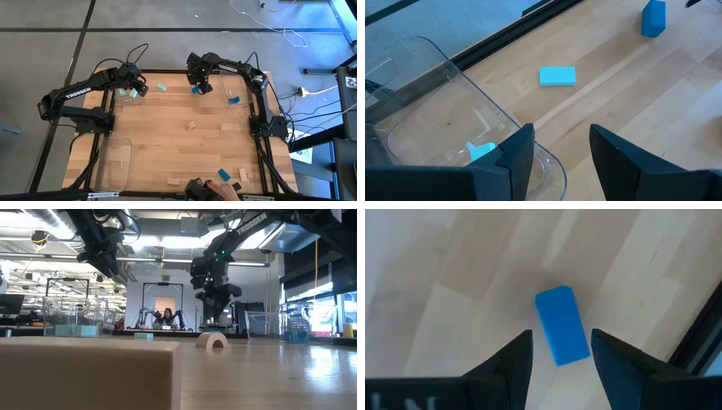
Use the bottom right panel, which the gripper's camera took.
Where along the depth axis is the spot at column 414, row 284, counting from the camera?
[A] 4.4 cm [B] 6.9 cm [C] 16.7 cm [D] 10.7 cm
C

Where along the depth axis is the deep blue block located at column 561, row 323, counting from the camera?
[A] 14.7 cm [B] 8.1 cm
A

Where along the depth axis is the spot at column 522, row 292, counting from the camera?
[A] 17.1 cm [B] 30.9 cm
A

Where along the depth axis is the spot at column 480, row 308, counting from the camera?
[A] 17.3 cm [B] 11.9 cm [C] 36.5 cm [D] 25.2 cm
A

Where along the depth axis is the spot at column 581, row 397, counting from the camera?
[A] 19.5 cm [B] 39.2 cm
A

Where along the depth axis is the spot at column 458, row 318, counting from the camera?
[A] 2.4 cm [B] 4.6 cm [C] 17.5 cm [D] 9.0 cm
C

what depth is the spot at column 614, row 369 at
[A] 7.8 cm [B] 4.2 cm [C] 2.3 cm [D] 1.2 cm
A

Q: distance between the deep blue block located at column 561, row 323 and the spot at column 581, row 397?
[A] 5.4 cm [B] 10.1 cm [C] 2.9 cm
B

